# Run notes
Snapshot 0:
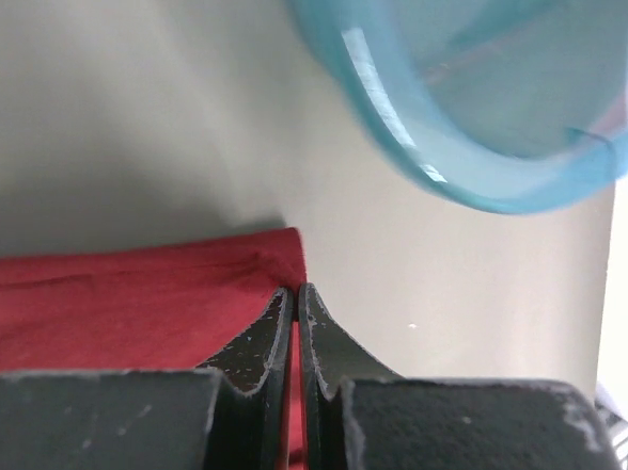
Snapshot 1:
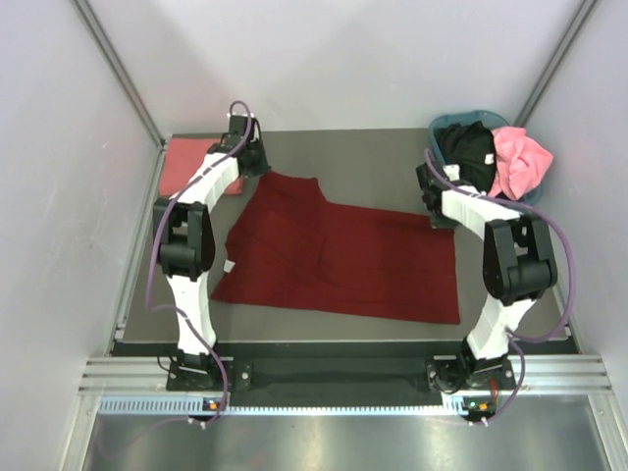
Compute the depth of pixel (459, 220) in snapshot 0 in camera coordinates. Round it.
0.23 m
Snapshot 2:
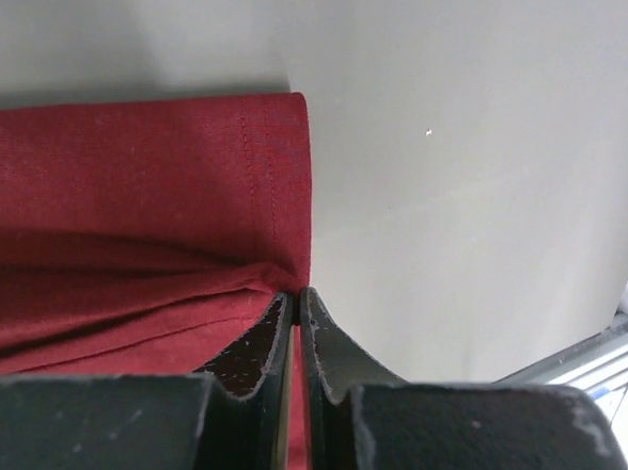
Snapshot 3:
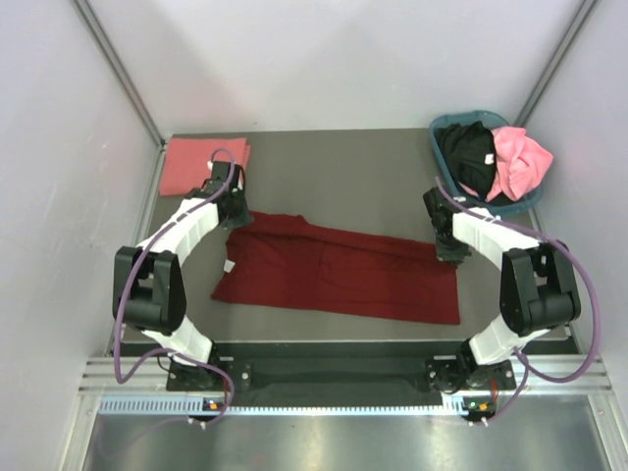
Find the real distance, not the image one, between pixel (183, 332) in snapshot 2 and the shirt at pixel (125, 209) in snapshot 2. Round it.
0.06 m
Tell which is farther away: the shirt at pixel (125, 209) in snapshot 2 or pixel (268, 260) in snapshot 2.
Pixel (268, 260) in snapshot 2
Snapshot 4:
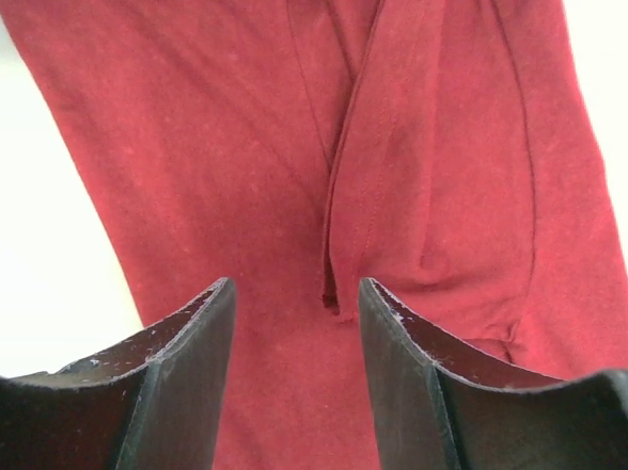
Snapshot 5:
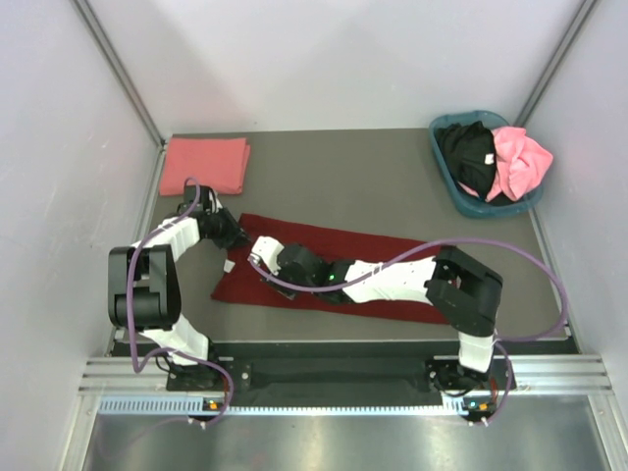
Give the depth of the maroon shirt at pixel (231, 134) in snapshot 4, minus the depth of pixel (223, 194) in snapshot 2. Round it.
0.04 m
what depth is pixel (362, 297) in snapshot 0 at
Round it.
0.22 m
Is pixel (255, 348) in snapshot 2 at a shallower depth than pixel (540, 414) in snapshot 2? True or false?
False
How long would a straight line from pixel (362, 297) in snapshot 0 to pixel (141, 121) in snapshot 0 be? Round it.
0.13 m
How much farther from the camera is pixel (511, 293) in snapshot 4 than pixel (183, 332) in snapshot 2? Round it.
0.05 m
